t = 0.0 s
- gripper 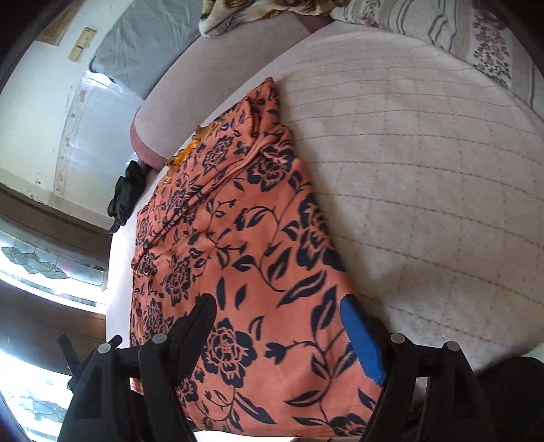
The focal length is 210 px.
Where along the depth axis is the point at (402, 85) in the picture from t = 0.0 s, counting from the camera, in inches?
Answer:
5.7
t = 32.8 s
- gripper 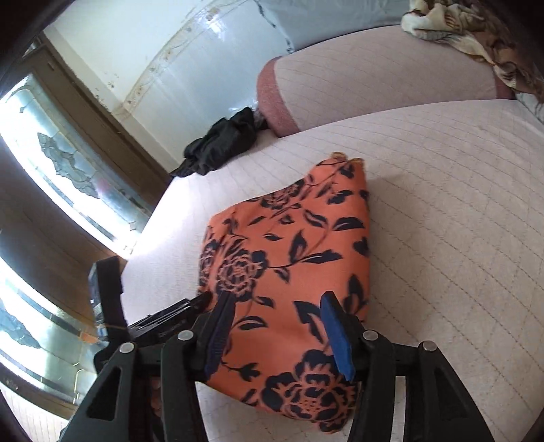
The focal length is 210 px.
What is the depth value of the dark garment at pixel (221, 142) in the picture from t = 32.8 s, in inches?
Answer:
21.3
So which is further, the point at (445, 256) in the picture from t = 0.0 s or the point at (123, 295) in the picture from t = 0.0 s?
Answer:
point at (123, 295) in the picture from t = 0.0 s
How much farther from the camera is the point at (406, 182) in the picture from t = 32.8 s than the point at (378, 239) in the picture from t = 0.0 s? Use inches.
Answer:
4.0
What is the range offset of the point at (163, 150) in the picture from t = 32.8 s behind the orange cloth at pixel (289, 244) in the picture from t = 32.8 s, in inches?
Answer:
33.7
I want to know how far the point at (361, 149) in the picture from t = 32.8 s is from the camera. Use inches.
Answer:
12.7
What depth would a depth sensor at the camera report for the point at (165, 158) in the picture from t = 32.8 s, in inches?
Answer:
42.7
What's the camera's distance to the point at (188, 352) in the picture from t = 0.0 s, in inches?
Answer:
2.9
